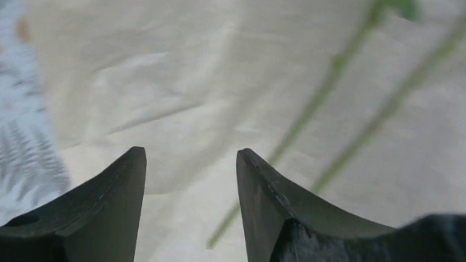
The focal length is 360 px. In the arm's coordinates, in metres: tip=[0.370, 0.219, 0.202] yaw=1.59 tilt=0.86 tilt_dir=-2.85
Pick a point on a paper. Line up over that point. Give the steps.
Paper: at (197, 7)
Spot straight below the gripper: (255, 118)
Error right in the picture ≈ -0.054 m
Error up in the picture ≈ 0.106 m
Picture right, in the arm's axes = (cos(yaw), sin(yaw)) = (cos(1.59), sin(1.59)) = (-0.019, 1.000)
Picture up, in the arm's axes = (-sin(yaw), cos(yaw)) = (-1.000, -0.019)
Move = error right * picture right + error up * picture up = -0.054 * (-0.019, 1.000) + 0.106 * (-1.000, -0.019) = (-0.105, -0.056) m
Goal = tip + move = (0.370, 0.219) + (-0.105, -0.056) = (0.265, 0.163) m
Distance to move = sqrt((-0.105)^2 + (-0.056)^2) = 0.119 m
Lined up before the move (within 0.02 m)? 0.119 >= 0.02, so no
